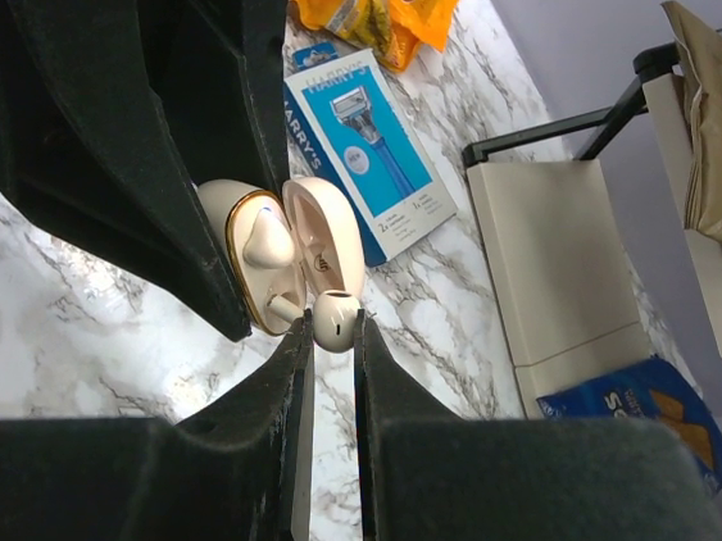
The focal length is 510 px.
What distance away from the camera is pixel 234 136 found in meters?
0.147

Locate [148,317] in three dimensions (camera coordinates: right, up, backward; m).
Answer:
(-0.160, -0.035, -0.375)

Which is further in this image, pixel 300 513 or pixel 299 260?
pixel 299 260

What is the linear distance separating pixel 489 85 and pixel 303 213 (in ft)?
1.864

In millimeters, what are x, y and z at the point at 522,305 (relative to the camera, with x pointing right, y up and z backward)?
(178, -39, -558)

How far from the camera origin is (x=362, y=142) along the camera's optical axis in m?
0.478

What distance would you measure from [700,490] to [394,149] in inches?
19.07

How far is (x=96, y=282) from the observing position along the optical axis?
361 mm

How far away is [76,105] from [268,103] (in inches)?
2.24

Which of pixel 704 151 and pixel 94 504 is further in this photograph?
pixel 704 151

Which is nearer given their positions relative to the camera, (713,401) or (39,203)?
(39,203)

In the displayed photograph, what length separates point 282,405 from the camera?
8.5 cm

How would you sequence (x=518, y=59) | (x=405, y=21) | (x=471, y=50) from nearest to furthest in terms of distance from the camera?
(x=405, y=21) < (x=471, y=50) < (x=518, y=59)

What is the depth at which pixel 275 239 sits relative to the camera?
0.470 ft

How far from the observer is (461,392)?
0.523 meters

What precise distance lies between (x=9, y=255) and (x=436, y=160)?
41.4cm

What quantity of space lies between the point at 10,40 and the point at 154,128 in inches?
1.18

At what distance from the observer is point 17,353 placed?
328mm

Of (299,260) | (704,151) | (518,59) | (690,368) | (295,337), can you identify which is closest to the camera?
(295,337)

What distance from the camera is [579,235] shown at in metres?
0.640

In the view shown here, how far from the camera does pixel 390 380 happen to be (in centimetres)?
9.6

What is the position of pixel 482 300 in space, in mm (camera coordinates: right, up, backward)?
(136, -33, -563)

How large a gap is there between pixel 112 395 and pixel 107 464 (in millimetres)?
366
